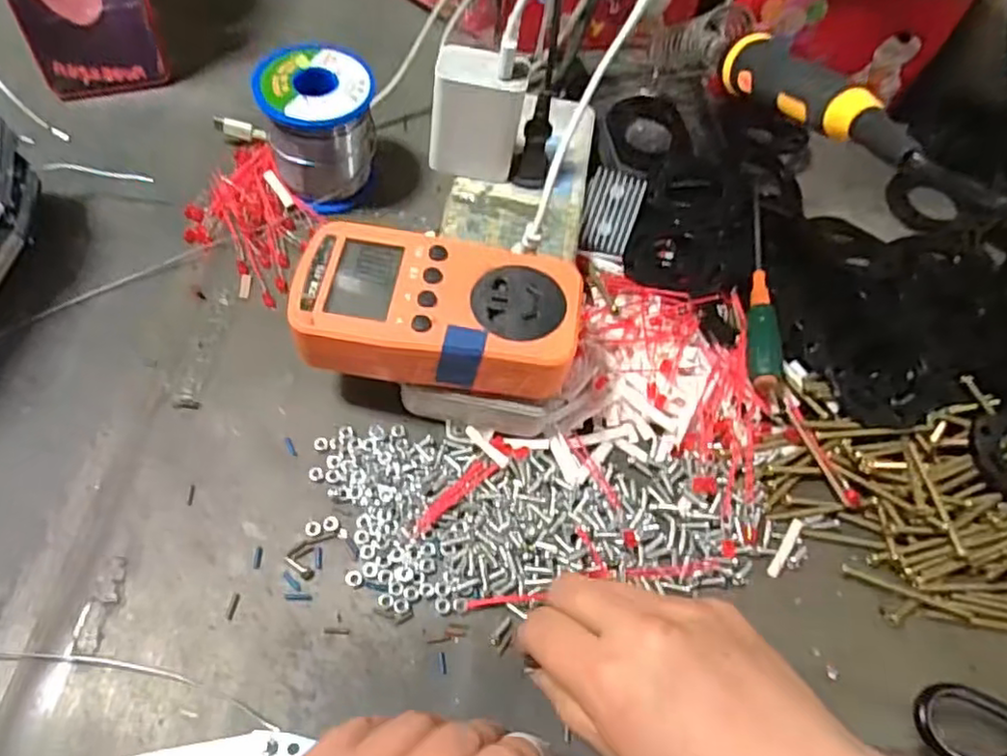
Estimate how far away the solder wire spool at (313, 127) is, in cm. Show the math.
Edge pixels: (318, 42), (318, 211)
Real size ≈ 9.9 cm
Size in pixels = 211 - 42 = 169 px
Focal length ≈ 640 px
Depth = focal length × real size / size in pixels = 640 × 9.9 / 169 = 37.5 cm
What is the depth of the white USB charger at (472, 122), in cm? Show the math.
Edge pixels: (479, 48), (479, 180)
Real size ≈ 7.1 cm
Size in pixels = 180 - 48 = 132 px
Depth = focal length × real size / size in pixels = 640 × 7.1 / 132 = 34.4 cm
